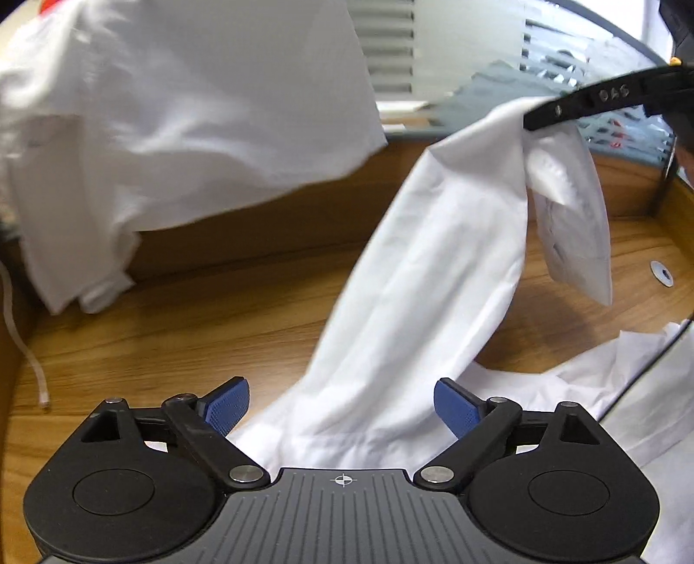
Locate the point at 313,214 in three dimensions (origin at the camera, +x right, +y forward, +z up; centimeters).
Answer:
(-3.7, 33.8, 8.5)

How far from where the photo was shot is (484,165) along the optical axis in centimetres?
19.3

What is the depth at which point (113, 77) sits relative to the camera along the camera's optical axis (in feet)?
0.475

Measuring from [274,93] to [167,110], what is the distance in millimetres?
84

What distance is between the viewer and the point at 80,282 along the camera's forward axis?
0.911 feet

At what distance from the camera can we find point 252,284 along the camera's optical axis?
0.350 meters

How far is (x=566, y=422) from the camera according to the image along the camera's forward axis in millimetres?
76

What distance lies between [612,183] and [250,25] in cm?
55.1

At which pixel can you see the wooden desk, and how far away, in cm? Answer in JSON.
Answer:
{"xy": [195, 330], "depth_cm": 31.0}

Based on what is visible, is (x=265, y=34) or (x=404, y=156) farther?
(x=404, y=156)

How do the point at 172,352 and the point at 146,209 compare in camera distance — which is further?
the point at 172,352

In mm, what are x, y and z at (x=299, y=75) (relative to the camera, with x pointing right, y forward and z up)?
(-37, 209, 171)

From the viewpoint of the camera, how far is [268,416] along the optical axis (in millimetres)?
242

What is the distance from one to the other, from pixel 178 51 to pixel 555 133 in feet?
0.892

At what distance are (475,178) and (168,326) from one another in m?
0.324

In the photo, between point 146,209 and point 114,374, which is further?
point 114,374

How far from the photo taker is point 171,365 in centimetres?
28.3

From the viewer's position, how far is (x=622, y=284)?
1.107 ft
